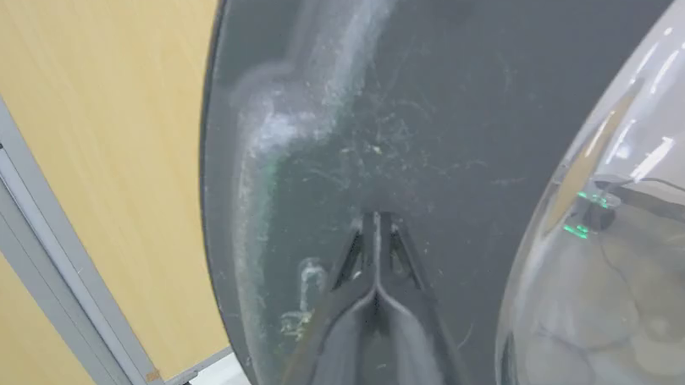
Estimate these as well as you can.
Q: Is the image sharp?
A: No, it is somewhat soft and blurry, with bright reflections on the shiny surfaces.
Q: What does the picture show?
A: A gripper points toward a scuffed dark grey surface with a curved edge, with a shiny transparent rounded object on the right and wood-grain panels on the left.
Q: What's the range from the camera to point <178, 147>, in meters?
A: 0.629 m.
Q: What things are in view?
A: Gripper, dark scuffed surface, clear rounded object, wood-grain panels, grey metallic strips
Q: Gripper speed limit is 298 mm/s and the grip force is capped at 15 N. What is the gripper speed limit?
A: The gripper speed limit is 298 mm/s.
Q: Range to the yellow wood-grain panel at <101, 76>, in meters?
A: 0.547 m.
